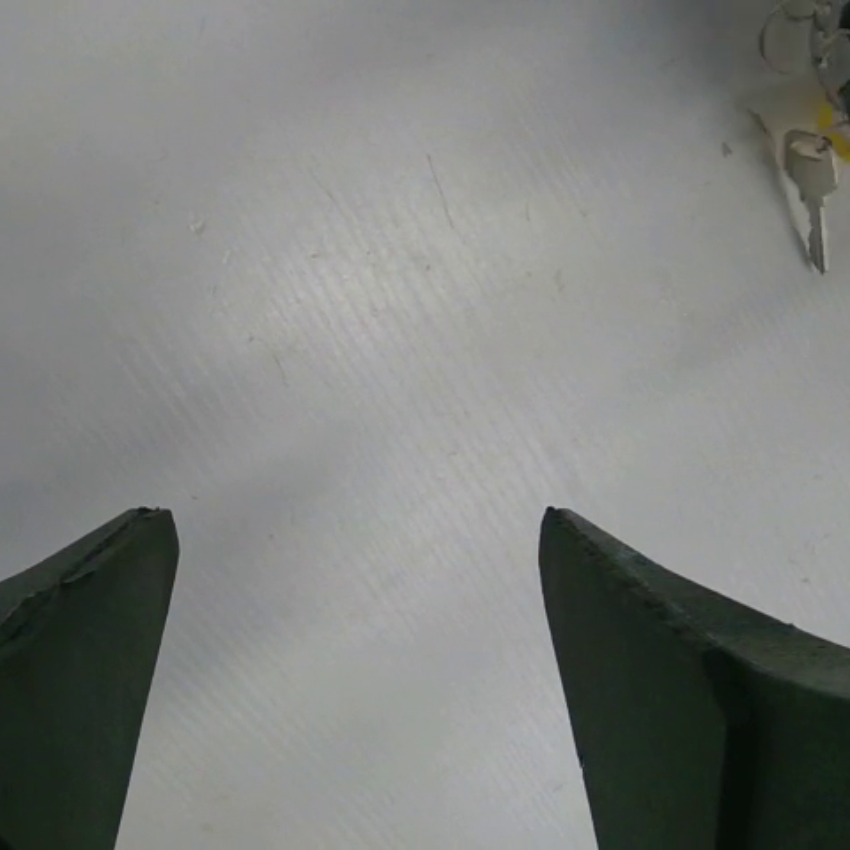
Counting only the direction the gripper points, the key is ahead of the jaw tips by 176 mm.
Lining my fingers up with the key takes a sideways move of 162 mm right.
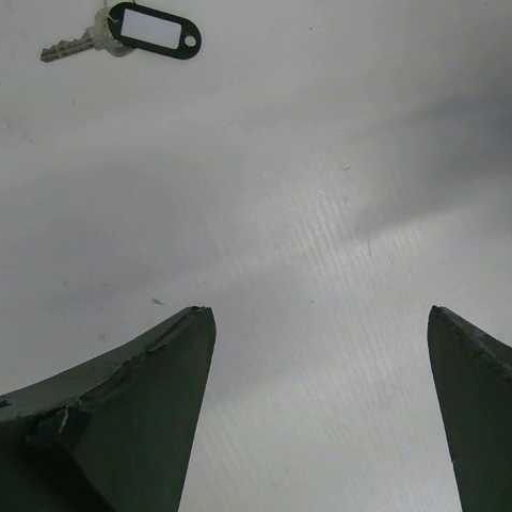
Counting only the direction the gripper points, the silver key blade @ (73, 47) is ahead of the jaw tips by 160 mm.
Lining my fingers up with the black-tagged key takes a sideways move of 92 mm left.
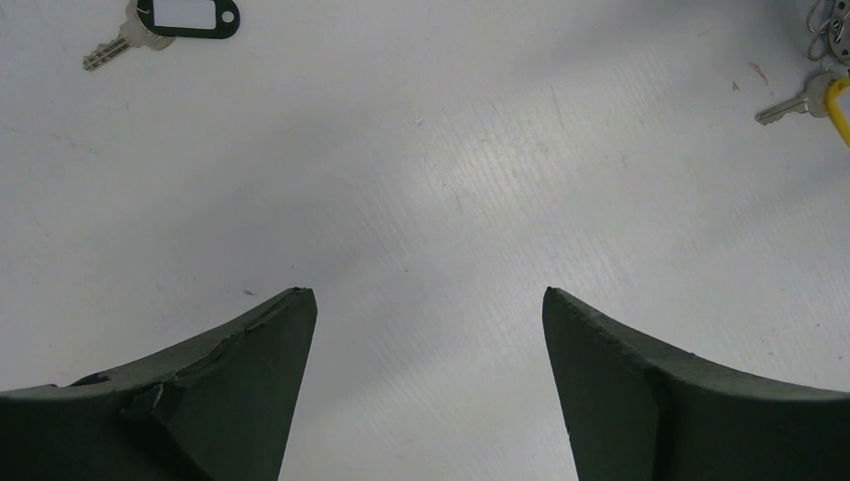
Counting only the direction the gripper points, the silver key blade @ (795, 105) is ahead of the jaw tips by 146 mm.
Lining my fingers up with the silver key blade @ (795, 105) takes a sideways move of 217 mm right.
